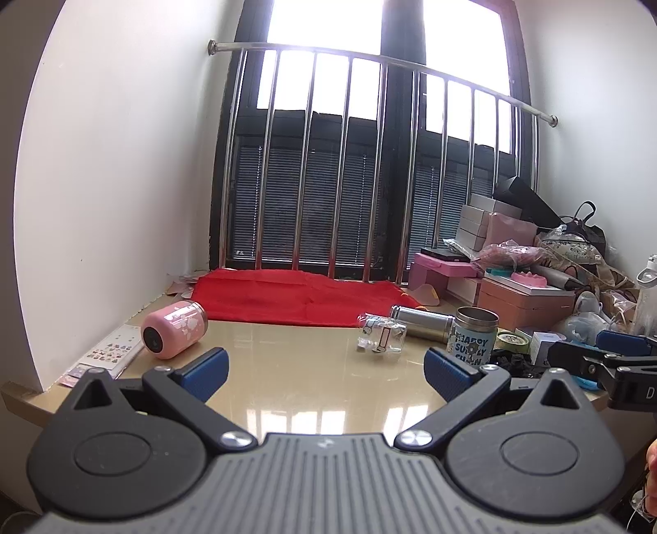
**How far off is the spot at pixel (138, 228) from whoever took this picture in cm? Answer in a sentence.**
From the viewpoint of this photo, the spot at pixel (138, 228) is 61.0 cm away.

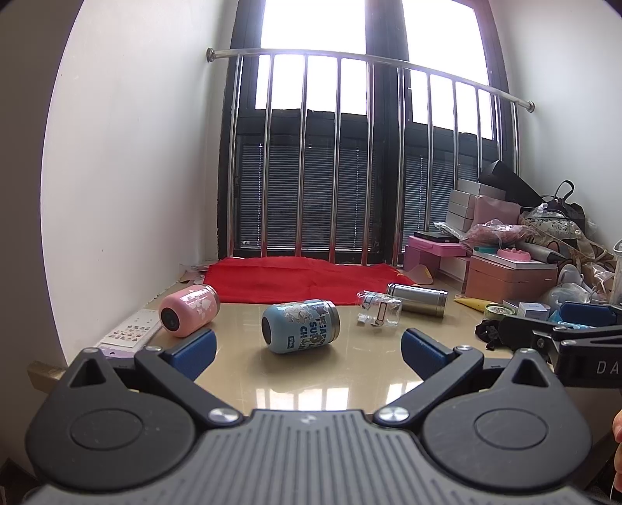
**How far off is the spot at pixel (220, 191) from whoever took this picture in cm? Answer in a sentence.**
From the viewpoint of this photo, the spot at pixel (220, 191) is 110.6 cm away.

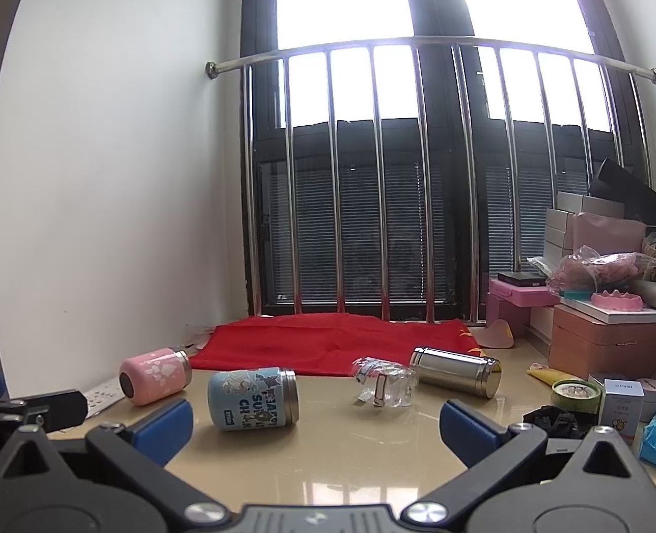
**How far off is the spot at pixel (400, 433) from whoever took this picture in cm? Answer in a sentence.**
From the viewpoint of this photo, the spot at pixel (400, 433) is 44.3 cm away.

